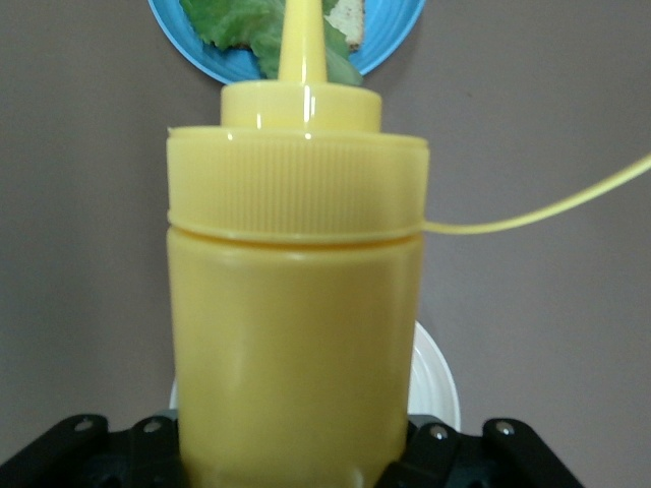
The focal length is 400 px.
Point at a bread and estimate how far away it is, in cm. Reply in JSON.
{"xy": [347, 15], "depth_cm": 27.1}
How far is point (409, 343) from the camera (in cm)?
9.4
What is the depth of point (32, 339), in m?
0.292
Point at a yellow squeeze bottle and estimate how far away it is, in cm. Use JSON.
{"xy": [297, 202], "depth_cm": 6.4}
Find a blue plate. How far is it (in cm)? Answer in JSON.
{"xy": [390, 20], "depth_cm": 27.4}
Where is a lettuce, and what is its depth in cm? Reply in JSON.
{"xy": [227, 24], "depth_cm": 25.2}
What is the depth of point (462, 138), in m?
0.290
